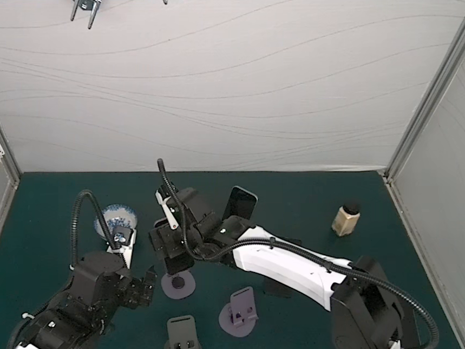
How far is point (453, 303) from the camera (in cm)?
101.2
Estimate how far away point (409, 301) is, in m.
0.47
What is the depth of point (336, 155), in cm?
121.7
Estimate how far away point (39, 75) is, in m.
1.01
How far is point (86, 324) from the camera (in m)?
0.57
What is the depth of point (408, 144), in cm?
116.9
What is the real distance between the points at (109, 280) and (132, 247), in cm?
12.4
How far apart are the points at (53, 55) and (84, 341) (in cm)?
73.0
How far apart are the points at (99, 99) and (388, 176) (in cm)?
92.7
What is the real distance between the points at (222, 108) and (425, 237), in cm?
69.0
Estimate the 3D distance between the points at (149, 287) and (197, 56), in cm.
58.6
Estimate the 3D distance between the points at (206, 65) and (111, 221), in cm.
48.4
